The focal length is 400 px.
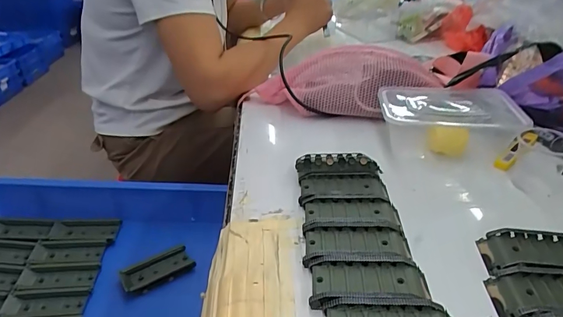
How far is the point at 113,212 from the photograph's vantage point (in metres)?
0.642

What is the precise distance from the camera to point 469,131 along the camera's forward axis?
480 mm

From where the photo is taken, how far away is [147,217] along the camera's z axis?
64.5 centimetres

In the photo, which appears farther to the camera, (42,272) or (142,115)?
(142,115)

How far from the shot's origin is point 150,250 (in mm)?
596

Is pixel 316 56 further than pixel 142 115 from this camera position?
No

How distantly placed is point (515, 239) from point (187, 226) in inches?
18.46

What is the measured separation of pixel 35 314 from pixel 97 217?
171 mm

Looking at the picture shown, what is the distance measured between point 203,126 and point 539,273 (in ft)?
2.202

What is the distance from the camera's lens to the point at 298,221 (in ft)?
1.343

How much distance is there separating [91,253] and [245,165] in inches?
11.10

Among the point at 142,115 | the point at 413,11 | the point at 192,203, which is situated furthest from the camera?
the point at 413,11

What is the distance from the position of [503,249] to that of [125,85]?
0.748 metres

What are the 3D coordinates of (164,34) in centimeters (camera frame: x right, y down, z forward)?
(-18.9, -20.0, 64.4)

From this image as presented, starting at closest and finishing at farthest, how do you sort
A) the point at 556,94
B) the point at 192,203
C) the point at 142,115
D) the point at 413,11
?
the point at 556,94
the point at 192,203
the point at 142,115
the point at 413,11

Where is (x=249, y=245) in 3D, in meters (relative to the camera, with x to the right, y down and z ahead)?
(-0.030, 0.083, 0.382)

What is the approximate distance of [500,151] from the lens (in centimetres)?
49.0

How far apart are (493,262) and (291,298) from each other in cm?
18.3

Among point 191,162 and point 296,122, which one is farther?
point 191,162

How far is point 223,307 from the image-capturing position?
31.8 centimetres

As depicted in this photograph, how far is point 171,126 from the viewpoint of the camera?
854 mm

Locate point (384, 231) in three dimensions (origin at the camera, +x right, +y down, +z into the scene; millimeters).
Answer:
(97, 68, 374)

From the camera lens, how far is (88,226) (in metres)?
0.628
